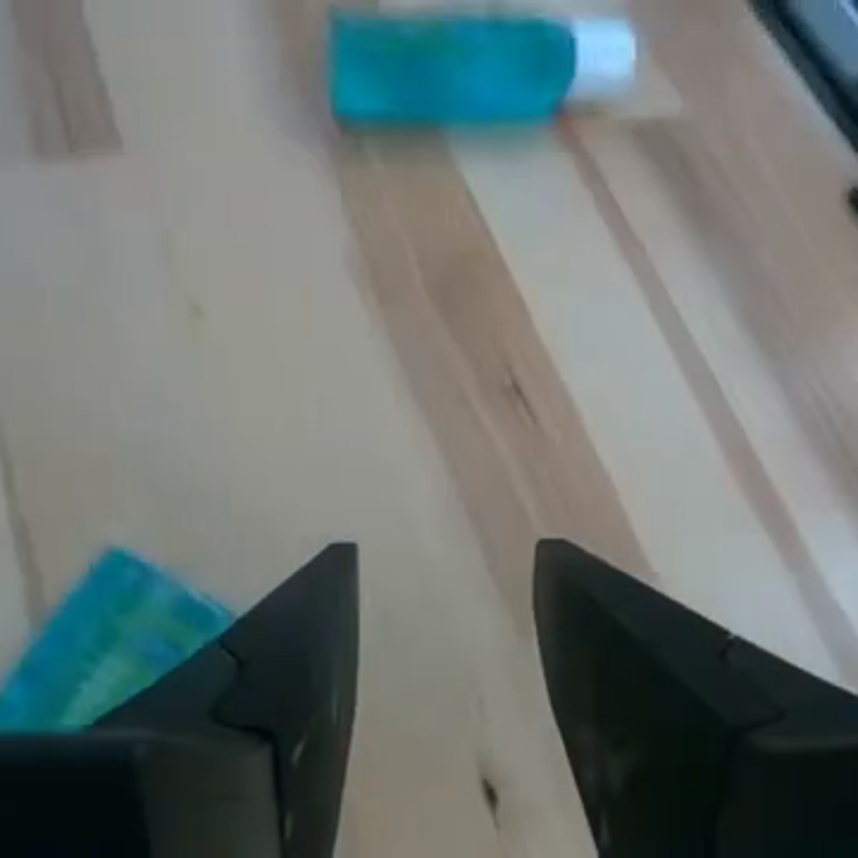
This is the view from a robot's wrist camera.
> How deep is the small teal packet at (101, 642) relative to the fingertips, in the gripper's pointing direction (cm)? Number only.
2.7
> Is the small teal packet at (101, 642) to the gripper's left or to its right?
left
> What is the up/down distance the TCP must travel in the tool frame to align with the small teal packet at (101, 642) (cm)?
down by 3.1
